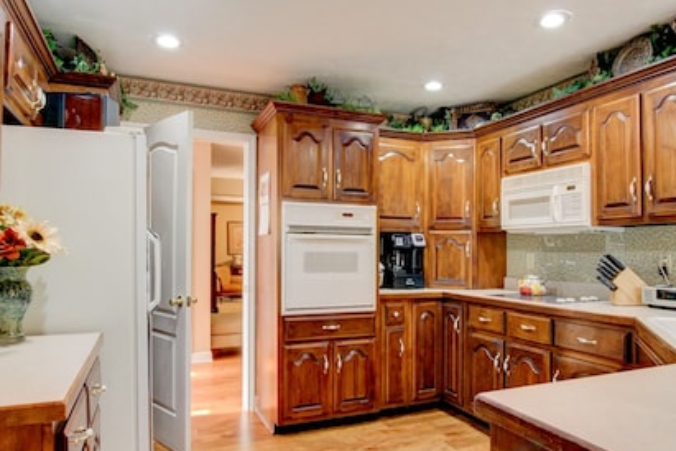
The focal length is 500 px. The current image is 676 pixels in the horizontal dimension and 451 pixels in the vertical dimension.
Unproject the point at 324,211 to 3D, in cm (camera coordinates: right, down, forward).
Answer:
(-8, -9, 331)

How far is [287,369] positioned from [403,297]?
0.97 m

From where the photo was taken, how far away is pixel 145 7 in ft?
8.45

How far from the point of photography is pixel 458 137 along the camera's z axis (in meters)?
3.88

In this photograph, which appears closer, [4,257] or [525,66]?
[4,257]

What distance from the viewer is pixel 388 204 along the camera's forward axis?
384cm

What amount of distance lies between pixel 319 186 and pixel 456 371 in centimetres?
163

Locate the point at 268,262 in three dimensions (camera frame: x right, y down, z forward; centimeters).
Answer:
(-47, 26, 343)

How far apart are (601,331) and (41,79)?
9.90 ft

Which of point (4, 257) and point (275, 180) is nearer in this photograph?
point (4, 257)

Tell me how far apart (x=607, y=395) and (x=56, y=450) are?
1118mm

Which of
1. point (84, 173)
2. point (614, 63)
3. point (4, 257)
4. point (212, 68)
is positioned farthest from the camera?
point (212, 68)

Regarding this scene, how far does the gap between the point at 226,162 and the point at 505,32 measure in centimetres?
504

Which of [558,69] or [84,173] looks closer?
[84,173]

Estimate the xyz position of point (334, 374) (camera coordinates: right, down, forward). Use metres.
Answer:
(-0.02, 1.00, 3.30)

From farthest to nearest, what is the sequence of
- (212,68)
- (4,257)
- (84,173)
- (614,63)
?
(212,68) > (614,63) > (84,173) > (4,257)

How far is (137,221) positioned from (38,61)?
1.05 metres

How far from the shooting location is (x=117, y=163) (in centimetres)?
196

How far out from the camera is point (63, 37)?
2935 millimetres

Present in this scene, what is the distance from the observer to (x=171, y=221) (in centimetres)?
287

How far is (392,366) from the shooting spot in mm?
3500

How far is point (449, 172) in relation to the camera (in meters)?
3.89

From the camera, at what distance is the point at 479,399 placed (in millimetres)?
928
